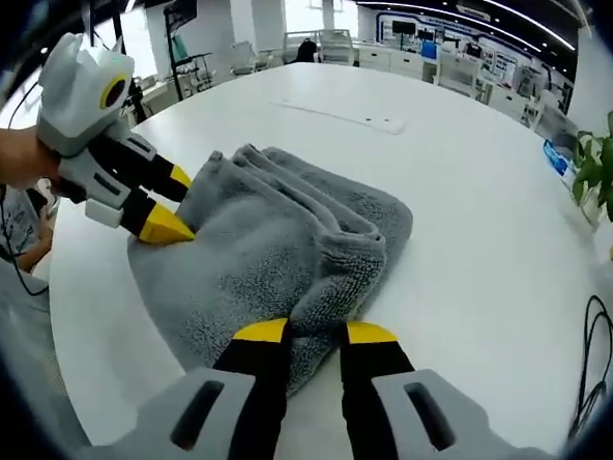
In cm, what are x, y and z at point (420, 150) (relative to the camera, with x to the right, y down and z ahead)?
(16.3, -11.2, 26.8)

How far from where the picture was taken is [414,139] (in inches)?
11.46

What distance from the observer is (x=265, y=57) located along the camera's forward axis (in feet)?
8.661

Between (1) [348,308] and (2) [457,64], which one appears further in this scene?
(2) [457,64]

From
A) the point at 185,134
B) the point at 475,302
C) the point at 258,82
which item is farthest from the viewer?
the point at 258,82

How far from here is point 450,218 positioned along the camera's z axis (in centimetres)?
18.7

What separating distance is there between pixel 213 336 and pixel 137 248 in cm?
11.9

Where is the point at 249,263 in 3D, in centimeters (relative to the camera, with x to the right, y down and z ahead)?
(-3.7, 2.2, 13.8)

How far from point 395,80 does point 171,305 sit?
84.0 centimetres

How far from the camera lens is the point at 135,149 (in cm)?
14.6

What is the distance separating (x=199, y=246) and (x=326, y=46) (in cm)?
294.8

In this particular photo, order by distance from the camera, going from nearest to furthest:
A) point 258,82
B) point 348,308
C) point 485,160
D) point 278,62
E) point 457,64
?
point 348,308, point 485,160, point 258,82, point 457,64, point 278,62

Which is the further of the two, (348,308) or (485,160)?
(485,160)

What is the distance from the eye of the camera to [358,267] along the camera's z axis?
10.8cm

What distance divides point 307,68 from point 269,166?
82.4 cm

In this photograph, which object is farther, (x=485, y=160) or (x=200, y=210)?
(x=485, y=160)

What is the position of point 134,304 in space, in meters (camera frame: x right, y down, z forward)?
(-0.156, 0.069, 0.145)

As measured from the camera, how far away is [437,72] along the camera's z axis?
5.126ft

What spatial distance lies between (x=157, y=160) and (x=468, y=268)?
11.99 inches

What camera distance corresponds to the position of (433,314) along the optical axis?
0.132m

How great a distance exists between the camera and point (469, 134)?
0.319 metres

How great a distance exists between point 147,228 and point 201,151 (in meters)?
0.208

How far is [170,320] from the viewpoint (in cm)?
11.8
